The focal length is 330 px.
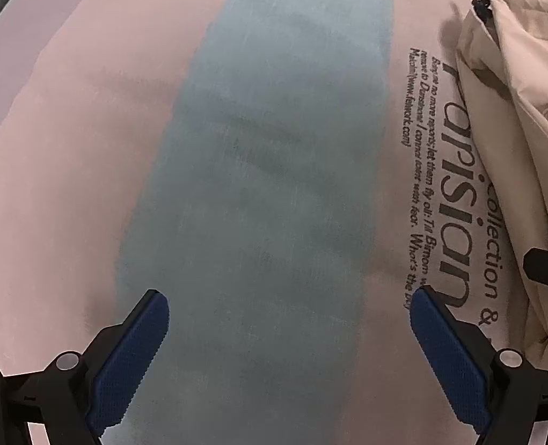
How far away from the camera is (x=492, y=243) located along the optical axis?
7.35 inches

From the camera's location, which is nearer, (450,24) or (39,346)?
(39,346)

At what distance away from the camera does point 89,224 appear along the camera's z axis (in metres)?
0.160

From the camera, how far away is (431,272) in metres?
0.179

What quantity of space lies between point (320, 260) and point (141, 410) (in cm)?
12.6

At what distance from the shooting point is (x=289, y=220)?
0.570 ft

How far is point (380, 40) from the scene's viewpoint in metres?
0.210

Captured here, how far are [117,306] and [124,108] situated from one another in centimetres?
11.4

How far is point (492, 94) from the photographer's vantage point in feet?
0.599

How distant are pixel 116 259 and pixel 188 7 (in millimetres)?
178

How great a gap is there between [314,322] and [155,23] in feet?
0.715

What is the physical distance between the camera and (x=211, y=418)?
0.147 metres

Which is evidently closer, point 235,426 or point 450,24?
point 235,426

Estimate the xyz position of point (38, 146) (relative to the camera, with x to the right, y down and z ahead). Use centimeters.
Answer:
(-14.9, -4.5, 16.6)

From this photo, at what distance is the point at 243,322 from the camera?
160 mm

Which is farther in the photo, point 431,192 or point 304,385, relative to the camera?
point 431,192

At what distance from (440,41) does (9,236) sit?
13.42 inches

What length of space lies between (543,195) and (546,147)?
30mm

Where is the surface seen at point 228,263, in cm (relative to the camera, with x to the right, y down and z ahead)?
(-2.3, 2.1, 16.6)

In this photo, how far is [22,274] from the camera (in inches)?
5.90

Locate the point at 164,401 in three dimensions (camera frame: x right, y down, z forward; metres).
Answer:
(-0.057, 0.093, 0.146)
